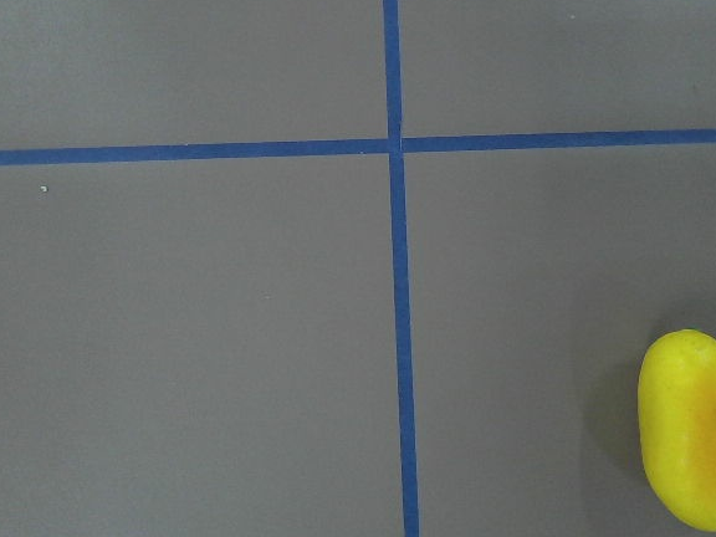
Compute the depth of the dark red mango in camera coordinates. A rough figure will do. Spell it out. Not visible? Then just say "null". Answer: null
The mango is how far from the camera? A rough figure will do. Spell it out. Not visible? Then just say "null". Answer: three hundred thirty-three millimetres
